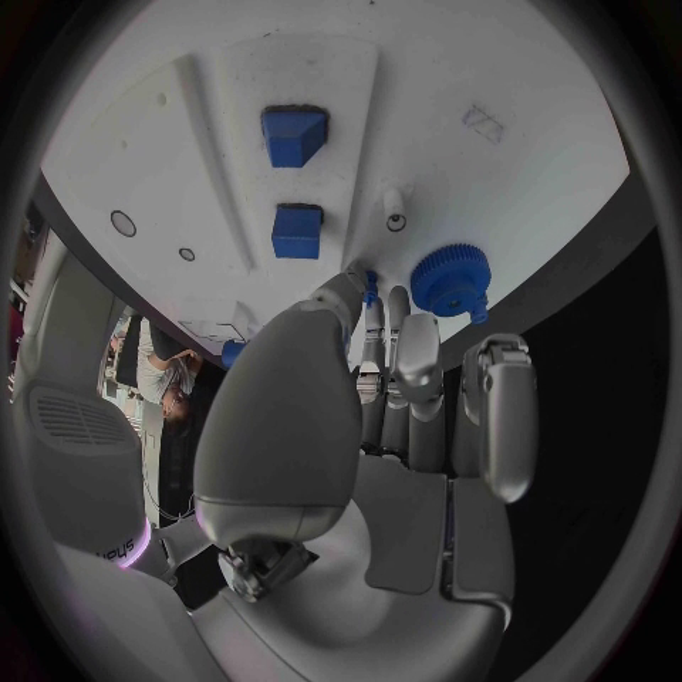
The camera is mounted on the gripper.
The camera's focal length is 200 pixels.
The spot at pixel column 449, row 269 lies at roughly 11 centimeters from the camera.
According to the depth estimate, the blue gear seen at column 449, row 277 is 11 centimeters from the camera.
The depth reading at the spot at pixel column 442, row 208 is 9 centimeters.
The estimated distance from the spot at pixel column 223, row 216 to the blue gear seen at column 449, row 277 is 14 centimeters.
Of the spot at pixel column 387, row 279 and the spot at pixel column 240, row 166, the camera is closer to the spot at pixel column 240, row 166.
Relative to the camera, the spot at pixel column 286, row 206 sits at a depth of 8 centimeters.
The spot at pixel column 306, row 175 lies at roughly 7 centimeters from the camera.
